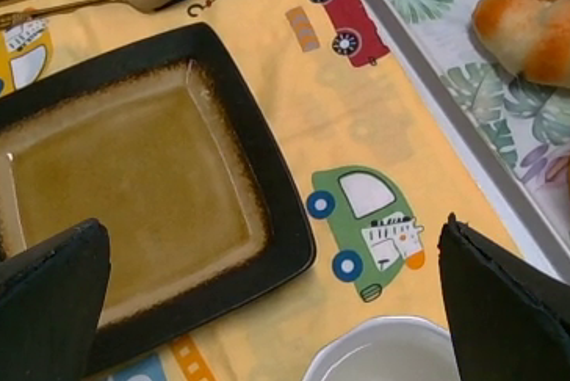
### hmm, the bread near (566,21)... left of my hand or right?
From what I can see, right.

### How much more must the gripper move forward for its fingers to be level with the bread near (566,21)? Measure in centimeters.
I'd say 22.2 centimeters.

